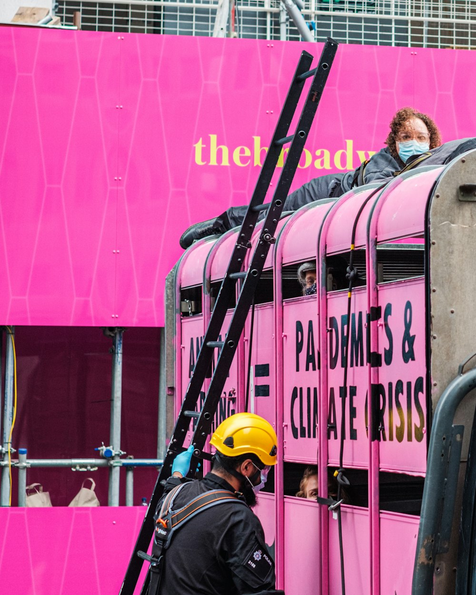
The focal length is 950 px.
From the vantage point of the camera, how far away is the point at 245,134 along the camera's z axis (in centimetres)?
984

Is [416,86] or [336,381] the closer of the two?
[336,381]

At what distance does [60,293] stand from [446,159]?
5.49 metres

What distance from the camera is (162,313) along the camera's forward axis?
950cm

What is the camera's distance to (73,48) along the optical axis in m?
9.59

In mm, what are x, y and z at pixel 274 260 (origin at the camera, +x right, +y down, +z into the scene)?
(209, -215, 5473)

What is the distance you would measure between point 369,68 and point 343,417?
610 cm

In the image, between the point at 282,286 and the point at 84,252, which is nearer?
the point at 282,286

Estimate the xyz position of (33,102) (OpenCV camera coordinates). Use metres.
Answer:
(-2.05, -1.95, 9.52)

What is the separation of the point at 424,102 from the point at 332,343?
577 centimetres

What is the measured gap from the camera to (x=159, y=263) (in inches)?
378

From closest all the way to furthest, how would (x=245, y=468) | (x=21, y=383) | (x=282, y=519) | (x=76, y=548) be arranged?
(x=245, y=468)
(x=282, y=519)
(x=76, y=548)
(x=21, y=383)

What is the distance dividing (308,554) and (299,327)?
3.94ft

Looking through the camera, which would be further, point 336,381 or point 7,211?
point 7,211

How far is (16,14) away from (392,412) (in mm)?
7525

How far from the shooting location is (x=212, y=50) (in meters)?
9.80

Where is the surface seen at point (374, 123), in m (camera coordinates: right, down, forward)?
(1.43, -1.82, 9.95)

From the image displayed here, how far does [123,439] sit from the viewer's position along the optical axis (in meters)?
10.9

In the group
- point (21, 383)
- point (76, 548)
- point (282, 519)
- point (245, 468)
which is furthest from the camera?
point (21, 383)

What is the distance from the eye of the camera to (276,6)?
468 inches

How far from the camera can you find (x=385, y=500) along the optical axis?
436cm

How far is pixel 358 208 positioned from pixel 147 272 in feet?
16.7

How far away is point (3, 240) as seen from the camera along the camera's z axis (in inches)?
369
